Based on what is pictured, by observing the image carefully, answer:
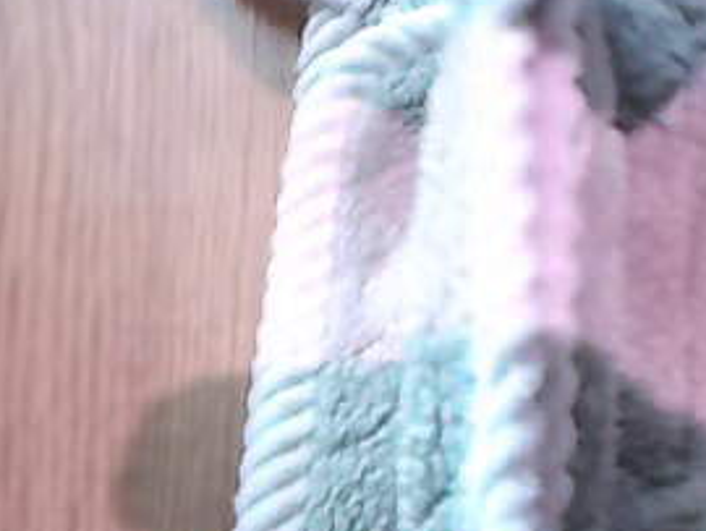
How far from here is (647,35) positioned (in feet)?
0.577

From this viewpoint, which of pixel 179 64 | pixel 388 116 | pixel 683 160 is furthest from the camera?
pixel 179 64

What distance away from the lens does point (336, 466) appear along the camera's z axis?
0.182 meters

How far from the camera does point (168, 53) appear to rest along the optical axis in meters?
0.235

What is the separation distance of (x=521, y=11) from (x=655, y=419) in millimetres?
65

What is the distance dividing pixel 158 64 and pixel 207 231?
1.49 inches

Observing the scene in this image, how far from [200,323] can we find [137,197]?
0.029m

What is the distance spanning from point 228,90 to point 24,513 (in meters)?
0.085

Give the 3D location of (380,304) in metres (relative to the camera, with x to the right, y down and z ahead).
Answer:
(0.004, 0.006, 0.192)

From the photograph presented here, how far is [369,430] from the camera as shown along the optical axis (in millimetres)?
183

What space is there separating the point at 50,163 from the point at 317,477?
90 millimetres

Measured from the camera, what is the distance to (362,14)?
0.215 metres

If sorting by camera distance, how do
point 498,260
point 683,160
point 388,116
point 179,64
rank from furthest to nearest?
point 179,64 → point 388,116 → point 683,160 → point 498,260

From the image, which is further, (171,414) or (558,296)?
(171,414)

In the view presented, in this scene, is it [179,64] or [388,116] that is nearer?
[388,116]

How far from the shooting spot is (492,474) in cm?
12.4

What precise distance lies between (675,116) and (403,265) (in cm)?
4.9

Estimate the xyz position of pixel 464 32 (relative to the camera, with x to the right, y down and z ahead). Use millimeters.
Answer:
(13, -28, 142)

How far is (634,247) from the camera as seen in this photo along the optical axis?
0.173m

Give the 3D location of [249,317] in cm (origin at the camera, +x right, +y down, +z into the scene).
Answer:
(-1.8, 0.9, 21.1)

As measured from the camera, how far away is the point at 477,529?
0.123 meters

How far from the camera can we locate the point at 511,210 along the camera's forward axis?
13.1 cm
